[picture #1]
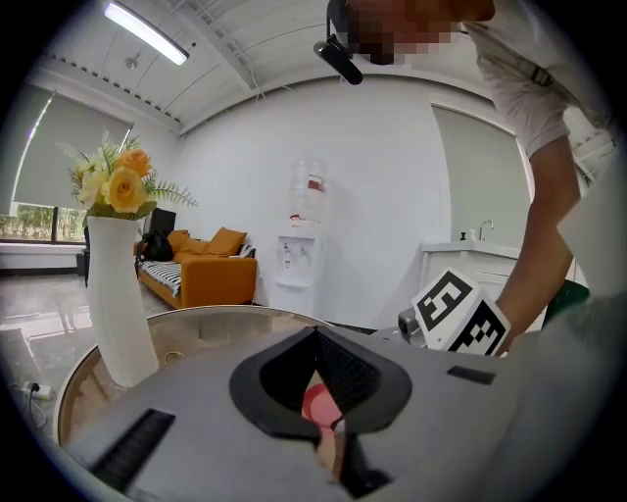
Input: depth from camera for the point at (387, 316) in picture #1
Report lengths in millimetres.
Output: 1056
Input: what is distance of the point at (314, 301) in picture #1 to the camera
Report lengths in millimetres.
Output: 947
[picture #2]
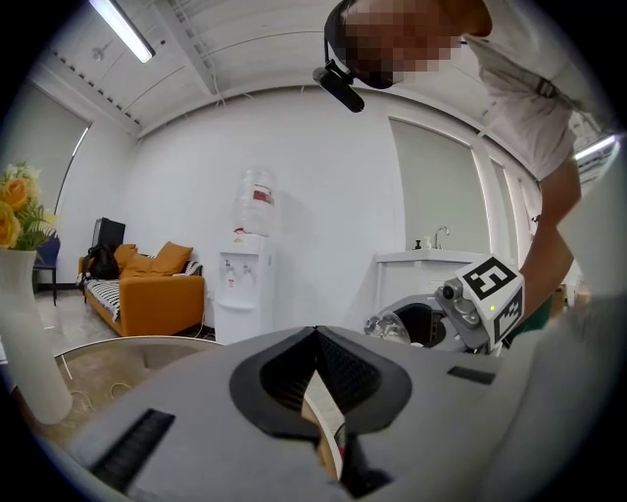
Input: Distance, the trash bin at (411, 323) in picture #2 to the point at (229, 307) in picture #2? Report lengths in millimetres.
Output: 868
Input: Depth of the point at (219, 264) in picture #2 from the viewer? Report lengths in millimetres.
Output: 774
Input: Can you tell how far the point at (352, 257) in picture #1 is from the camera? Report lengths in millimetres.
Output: 1140
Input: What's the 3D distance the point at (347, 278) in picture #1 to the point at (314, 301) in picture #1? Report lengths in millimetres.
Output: 347
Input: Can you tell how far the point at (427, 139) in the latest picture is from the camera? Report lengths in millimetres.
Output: 1323
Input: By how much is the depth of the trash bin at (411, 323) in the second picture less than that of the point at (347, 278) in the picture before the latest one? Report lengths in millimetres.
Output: 956
